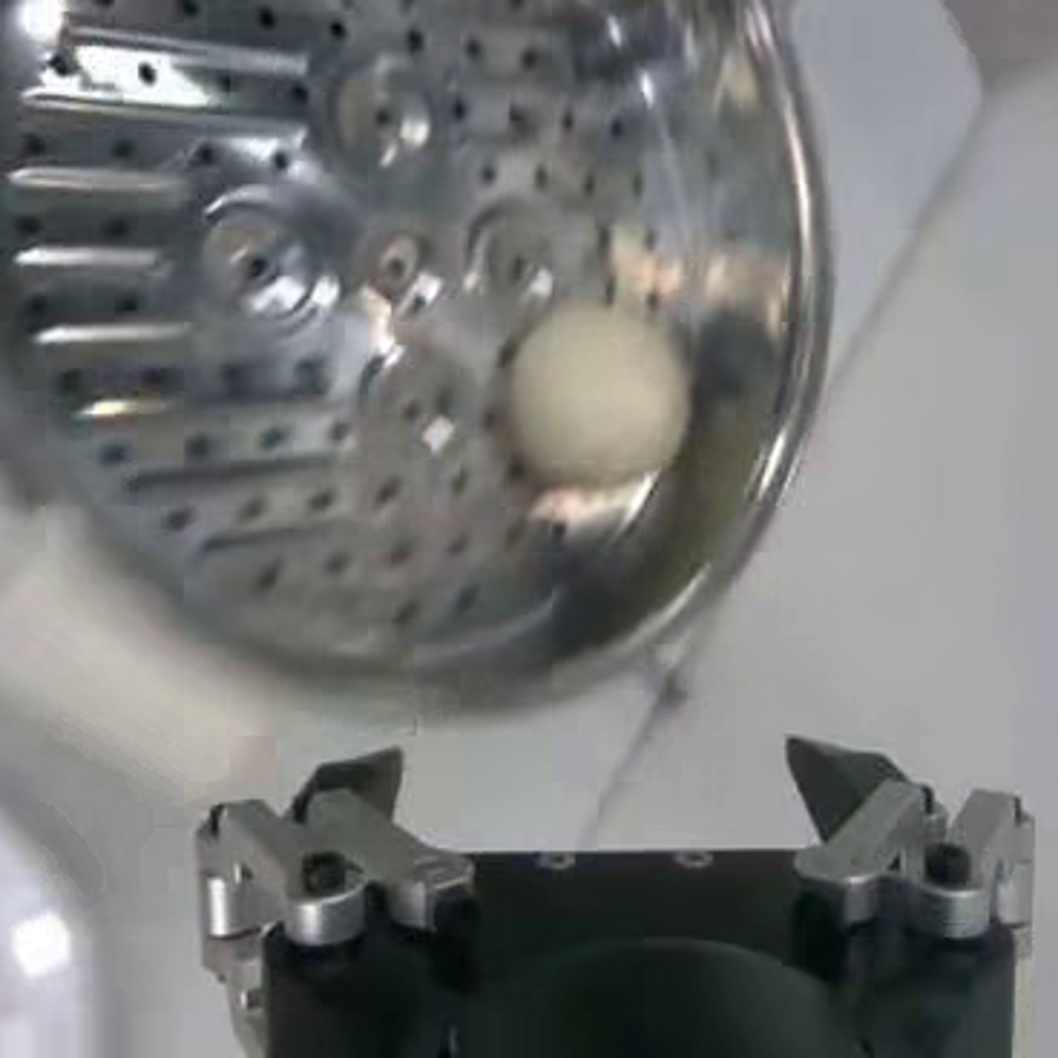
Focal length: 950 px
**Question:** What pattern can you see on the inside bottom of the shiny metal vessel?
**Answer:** It has rows of small dark holes, with raised parallel ridges on one side.

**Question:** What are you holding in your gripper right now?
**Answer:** Nothing

**Question:** teleop here, will the thing near 596,395 fit between the pads at 4.6 cm open? Return a boolean.
**Answer:** False

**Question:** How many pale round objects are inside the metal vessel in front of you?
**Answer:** One

